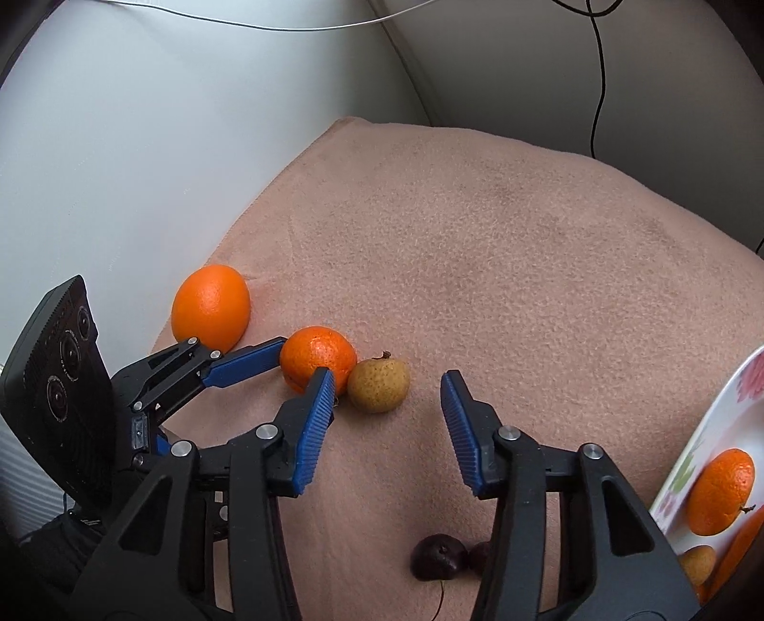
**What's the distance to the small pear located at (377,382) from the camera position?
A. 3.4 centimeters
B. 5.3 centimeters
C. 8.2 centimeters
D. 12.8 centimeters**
D

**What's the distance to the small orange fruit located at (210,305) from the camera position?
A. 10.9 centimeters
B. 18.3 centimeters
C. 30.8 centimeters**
B

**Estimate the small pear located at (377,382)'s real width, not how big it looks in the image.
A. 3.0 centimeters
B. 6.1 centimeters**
A

